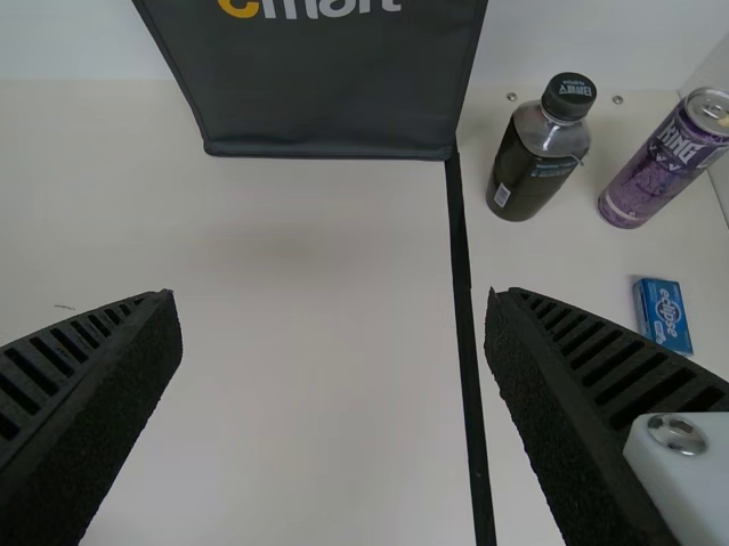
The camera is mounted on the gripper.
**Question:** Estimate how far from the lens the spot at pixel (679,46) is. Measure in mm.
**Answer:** Its depth is about 546 mm.

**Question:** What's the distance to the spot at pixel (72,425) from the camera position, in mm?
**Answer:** I'd say 70 mm.

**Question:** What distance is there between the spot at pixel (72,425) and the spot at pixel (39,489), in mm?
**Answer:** Looks like 10 mm.

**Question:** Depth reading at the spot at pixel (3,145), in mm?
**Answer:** 543 mm or so.

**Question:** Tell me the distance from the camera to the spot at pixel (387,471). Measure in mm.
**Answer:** It's 398 mm away.

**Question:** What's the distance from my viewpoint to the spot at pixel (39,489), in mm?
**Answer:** Estimated at 63 mm.

